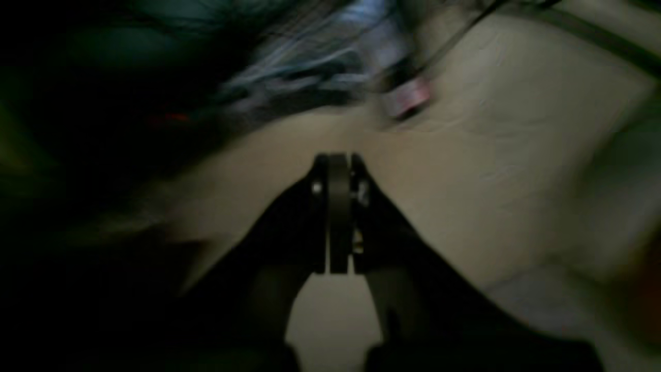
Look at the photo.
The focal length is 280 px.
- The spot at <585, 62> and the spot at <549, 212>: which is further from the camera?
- The spot at <549, 212>.
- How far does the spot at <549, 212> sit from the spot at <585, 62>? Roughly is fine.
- 137 millimeters.
